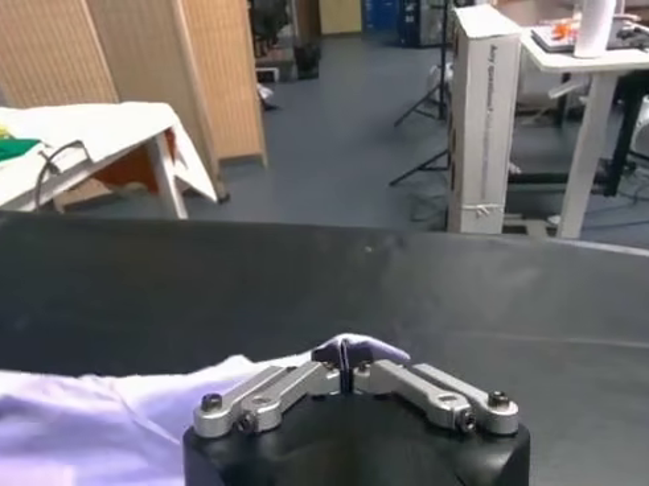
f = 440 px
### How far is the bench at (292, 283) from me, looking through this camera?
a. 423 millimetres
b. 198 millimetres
a.

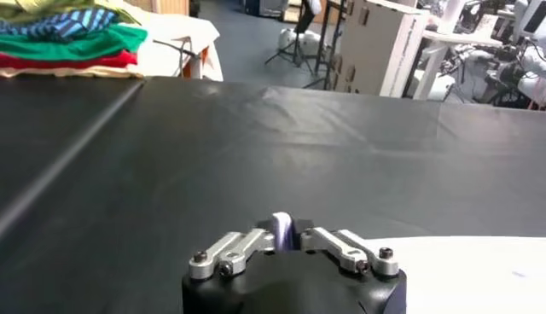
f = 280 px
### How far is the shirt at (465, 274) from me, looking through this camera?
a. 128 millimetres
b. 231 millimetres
b.

